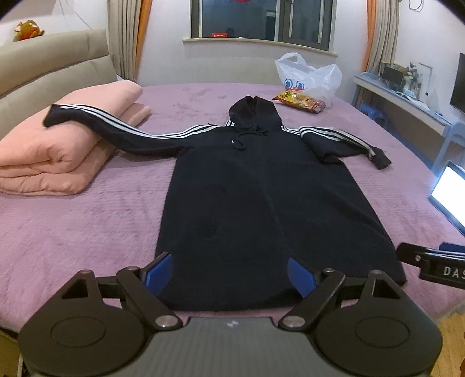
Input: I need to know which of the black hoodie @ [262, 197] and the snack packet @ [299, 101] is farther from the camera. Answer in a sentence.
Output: Seen from the camera, of the black hoodie @ [262, 197] and the snack packet @ [299, 101] the further one is the snack packet.
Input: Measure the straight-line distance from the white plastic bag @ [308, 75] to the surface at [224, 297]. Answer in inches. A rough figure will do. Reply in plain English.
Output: Straight-line distance, the white plastic bag @ [308, 75] to the surface at [224, 297]: 55 inches.
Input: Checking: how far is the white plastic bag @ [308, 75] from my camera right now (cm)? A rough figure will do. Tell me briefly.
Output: The depth of the white plastic bag @ [308, 75] is 116 centimeters.
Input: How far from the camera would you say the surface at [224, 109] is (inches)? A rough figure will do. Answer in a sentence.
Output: The surface at [224, 109] lies at roughly 36 inches from the camera.
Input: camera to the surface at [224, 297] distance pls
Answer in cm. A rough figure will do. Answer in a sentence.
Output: The distance between the lens and the surface at [224, 297] is 30 centimeters.
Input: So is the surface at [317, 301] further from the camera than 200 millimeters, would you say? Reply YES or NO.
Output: NO
